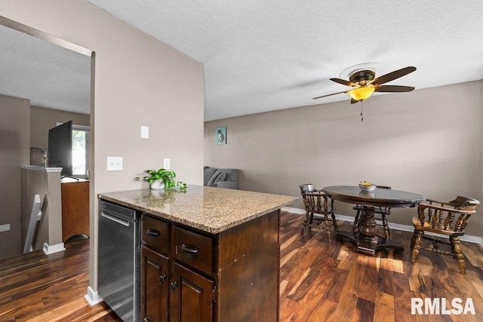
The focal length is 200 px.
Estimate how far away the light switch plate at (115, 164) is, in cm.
169.0
